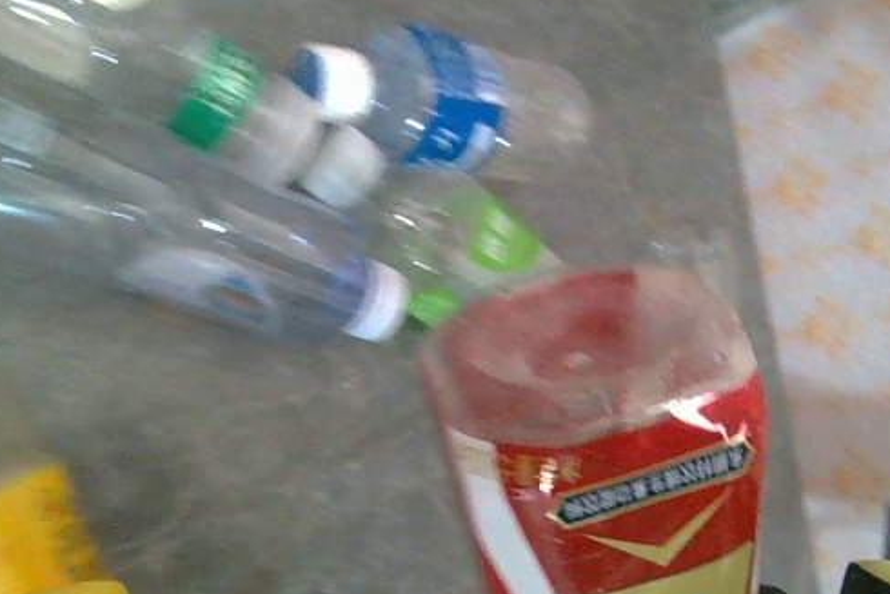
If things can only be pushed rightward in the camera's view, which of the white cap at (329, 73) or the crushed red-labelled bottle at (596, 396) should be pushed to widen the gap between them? the crushed red-labelled bottle
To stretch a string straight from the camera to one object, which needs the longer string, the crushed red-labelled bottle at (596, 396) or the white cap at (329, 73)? the white cap
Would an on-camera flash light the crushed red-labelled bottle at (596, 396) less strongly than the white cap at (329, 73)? no
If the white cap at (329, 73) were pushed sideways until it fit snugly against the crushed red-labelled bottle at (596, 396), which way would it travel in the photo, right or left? right
